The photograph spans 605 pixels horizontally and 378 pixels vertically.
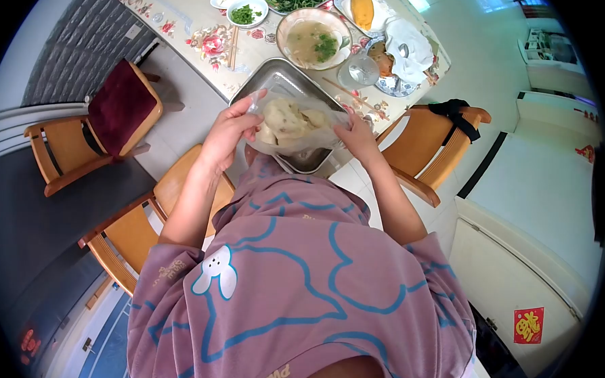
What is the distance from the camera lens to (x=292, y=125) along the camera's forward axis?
0.40 m

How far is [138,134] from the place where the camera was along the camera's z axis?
72.7 cm

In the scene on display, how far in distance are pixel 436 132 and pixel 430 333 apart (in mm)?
709

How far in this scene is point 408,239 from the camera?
0.34m

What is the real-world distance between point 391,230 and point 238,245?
28.2 cm

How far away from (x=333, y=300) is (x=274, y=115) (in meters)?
0.34

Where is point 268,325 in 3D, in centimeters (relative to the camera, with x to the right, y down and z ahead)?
(-2.6, 11.3, 14.3)

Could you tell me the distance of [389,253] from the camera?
0.23 m

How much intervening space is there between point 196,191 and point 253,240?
13.5cm

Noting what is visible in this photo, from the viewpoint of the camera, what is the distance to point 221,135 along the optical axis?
0.926 feet

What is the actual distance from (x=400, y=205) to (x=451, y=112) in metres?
0.46

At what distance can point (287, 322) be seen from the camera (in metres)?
0.15

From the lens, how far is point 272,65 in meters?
0.45

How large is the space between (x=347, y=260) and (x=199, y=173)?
0.777 ft

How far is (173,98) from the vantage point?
106.1cm

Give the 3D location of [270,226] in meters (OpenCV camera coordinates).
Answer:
(-0.040, 0.047, 0.253)

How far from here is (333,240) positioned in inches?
9.65

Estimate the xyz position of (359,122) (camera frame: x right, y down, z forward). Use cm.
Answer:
(11.9, -13.8, 40.6)
